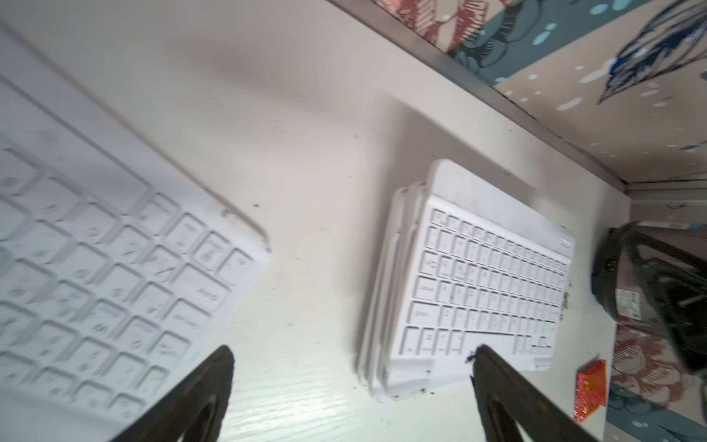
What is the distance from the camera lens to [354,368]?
0.689 ft

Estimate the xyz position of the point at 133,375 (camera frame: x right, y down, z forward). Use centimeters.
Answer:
(-12.0, 8.2, 13.6)

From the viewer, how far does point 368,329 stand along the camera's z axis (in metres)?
0.197

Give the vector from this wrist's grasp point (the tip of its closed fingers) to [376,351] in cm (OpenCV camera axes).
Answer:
(1.8, 4.4, 9.0)

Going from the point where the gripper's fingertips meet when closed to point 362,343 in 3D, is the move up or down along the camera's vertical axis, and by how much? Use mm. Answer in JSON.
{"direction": "down", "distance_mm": 52}

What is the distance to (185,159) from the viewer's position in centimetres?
14.4

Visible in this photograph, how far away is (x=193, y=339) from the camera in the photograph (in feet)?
0.491

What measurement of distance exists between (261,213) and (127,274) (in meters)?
0.075

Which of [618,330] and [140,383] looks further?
[618,330]

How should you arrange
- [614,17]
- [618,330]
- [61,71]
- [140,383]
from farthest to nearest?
1. [618,330]
2. [614,17]
3. [140,383]
4. [61,71]

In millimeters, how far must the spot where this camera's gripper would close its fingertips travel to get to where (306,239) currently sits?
100

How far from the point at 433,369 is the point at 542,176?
1.021 feet

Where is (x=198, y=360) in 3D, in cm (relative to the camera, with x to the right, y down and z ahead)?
(-9.4, 8.3, 15.2)

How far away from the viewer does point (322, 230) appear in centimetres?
18.8

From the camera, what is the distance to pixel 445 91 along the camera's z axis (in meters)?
0.247

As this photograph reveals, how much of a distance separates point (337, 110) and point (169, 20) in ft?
0.352

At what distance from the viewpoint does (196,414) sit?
2.85 inches

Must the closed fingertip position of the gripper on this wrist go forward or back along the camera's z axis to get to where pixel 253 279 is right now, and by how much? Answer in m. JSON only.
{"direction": "forward", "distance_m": 0.070}

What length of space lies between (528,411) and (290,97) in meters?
0.187

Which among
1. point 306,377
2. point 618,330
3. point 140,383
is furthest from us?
point 618,330

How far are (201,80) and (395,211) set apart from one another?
0.492ft

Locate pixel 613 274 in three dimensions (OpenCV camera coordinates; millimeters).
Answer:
(455, 95, 430)

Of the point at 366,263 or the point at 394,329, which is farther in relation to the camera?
the point at 366,263

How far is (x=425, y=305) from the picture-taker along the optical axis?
180mm

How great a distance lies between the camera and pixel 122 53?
0.420 ft

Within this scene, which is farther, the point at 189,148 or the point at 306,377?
the point at 306,377

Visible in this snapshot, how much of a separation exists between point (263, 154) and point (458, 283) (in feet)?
0.566
